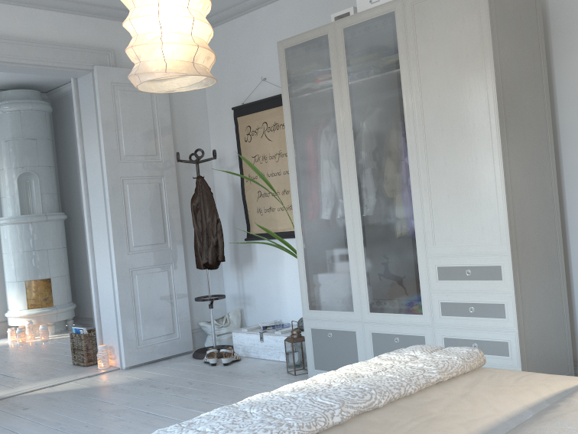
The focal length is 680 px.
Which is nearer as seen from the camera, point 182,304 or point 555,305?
point 555,305

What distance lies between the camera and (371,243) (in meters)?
6.82

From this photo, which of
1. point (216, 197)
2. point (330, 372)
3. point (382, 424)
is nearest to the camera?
point (382, 424)

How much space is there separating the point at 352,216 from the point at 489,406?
7.88ft

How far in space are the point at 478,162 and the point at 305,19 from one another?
2245 mm

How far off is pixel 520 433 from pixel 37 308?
22.2 feet

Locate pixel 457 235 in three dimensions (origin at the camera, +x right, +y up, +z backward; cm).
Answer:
(87, -10, -357)

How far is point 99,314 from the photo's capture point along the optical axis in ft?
17.7

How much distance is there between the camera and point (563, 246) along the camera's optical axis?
3945 mm

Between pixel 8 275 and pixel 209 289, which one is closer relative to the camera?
pixel 209 289

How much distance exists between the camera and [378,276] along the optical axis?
20.5 ft

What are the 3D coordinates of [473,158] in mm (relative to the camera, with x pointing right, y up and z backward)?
(931, 293, -3479)

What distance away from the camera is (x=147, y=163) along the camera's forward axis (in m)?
5.42

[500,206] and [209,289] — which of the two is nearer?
[500,206]

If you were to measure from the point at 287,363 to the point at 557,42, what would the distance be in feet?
8.48

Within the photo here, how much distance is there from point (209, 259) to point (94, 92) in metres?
1.58

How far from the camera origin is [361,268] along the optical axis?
4013 mm

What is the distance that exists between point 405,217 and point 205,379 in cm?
250

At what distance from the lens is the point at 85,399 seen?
433 centimetres

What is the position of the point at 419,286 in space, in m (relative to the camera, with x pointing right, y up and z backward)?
(1.22, -0.65, -6.42)

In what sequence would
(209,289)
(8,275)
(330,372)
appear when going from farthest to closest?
(8,275)
(209,289)
(330,372)

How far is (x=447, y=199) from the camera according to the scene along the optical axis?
11.8ft

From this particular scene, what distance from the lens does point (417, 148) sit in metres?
3.70
